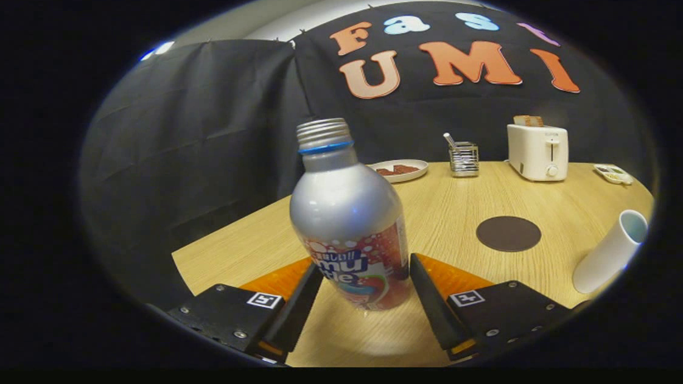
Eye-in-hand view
depth at the coaster at (x=507, y=233) - 0.183 m
spatial distance the coaster at (x=507, y=233) to the surface at (x=366, y=317) - 0.207 m
nearer the camera, the bottle at (x=352, y=224) or the surface at (x=487, y=241) - the bottle at (x=352, y=224)
the surface at (x=501, y=303) distance to camera - 0.050 m
point-to-point distance the surface at (x=488, y=241)–the bottle at (x=352, y=224) - 0.204 m
